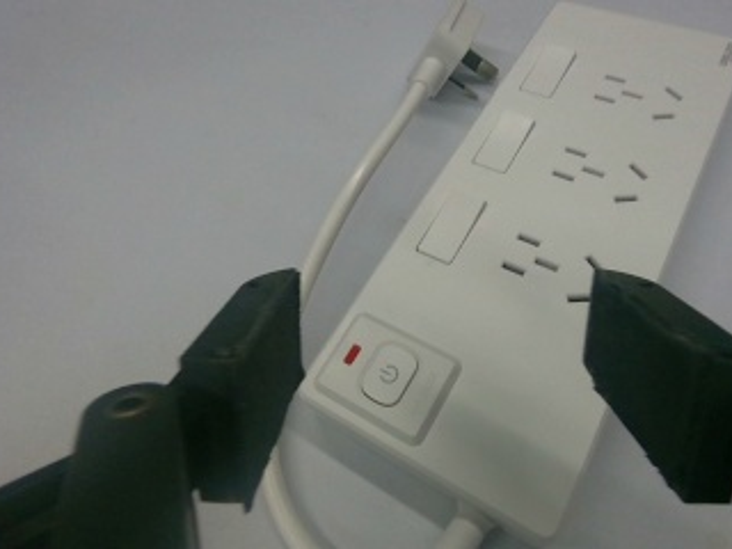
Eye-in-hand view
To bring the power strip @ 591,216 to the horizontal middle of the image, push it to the left.
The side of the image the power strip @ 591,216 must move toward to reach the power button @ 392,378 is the left.
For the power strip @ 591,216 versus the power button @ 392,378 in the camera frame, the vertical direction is up.
